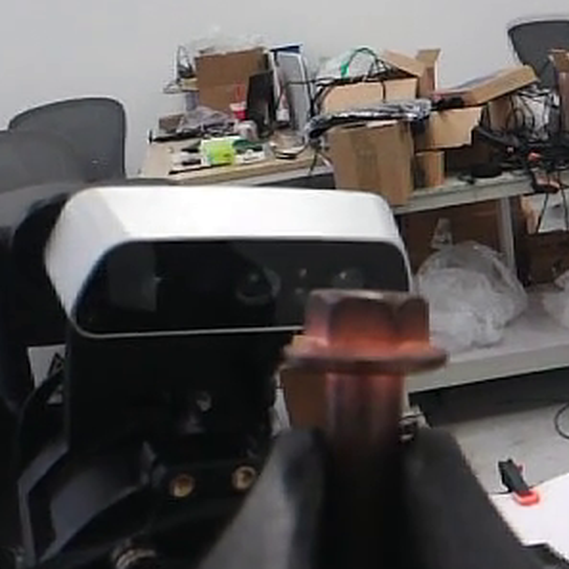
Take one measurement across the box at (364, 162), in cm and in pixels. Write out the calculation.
Real span: about 21.8 cm
Opposite edges: (332, 162), (410, 162)
Span in the image = 410 - 332 = 78 px
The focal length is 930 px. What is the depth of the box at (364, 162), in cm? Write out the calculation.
Depth = focal length * real span / span in the image = 930 * 21.8 / 78 = 259.9 cm
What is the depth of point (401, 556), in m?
0.109
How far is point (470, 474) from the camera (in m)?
0.104
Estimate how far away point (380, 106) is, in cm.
271.6
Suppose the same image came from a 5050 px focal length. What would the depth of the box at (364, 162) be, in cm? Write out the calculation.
Depth = focal length * real span / span in the image = 5050 * 21.8 / 78 = 1411.4 cm
